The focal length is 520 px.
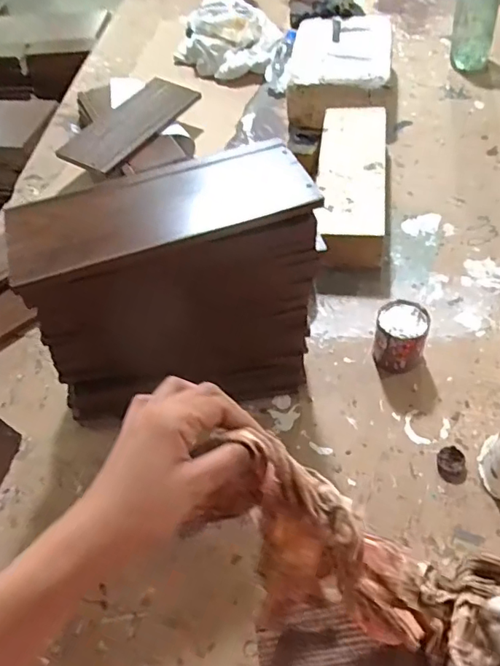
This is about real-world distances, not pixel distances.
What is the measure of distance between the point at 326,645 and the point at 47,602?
0.262 metres

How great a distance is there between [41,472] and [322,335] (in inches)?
16.33

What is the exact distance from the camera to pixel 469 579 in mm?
433

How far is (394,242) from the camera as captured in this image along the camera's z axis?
2.780ft

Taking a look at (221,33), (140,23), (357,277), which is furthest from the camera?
(140,23)

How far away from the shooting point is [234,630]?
1.696ft

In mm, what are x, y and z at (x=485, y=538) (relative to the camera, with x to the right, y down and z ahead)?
(251, 220, 554)

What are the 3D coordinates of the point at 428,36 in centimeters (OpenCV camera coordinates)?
(44.1, -73.3, 128.3)

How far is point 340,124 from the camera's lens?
943 millimetres

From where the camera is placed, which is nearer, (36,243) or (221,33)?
(36,243)

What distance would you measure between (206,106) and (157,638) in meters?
0.964

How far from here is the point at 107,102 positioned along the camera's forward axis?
3.400 ft

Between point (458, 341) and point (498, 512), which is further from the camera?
point (458, 341)

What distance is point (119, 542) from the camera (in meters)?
0.299

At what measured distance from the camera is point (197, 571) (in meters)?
0.553

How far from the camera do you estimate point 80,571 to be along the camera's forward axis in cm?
29.3

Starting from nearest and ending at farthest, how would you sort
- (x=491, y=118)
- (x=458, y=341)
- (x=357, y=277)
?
(x=458, y=341) < (x=357, y=277) < (x=491, y=118)

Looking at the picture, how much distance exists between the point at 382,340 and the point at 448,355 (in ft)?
0.349

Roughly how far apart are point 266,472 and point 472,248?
622mm

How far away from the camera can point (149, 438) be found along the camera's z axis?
32.1cm

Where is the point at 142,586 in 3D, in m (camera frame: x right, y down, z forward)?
(-0.114, 0.269, 0.549)

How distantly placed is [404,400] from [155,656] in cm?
40.6

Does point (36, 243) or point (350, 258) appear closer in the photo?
point (36, 243)
